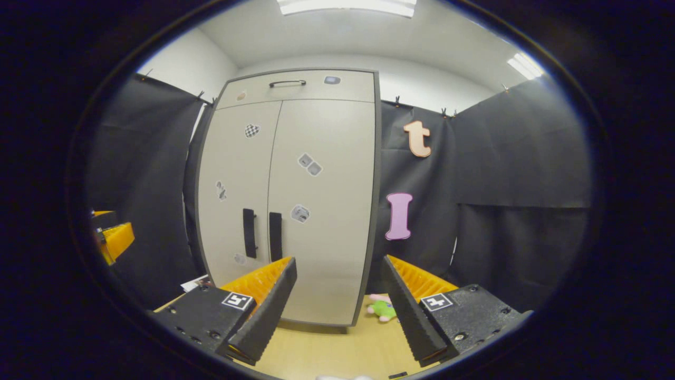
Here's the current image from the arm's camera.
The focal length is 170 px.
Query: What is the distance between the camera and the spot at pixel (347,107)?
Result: Close to 40.0 cm.
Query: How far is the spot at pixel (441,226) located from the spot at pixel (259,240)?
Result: My estimate is 100.4 cm.
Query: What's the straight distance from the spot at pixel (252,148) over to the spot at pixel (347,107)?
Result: That's roughly 28.6 cm.
